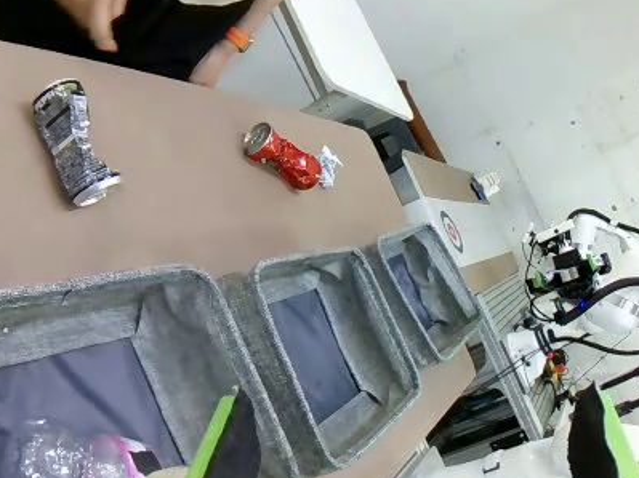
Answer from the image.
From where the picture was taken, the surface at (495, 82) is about 3.614 m away.
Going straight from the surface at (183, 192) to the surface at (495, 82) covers 3.381 m.
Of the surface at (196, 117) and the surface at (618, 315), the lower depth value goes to the surface at (196, 117).
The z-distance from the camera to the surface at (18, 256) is 0.431 m.
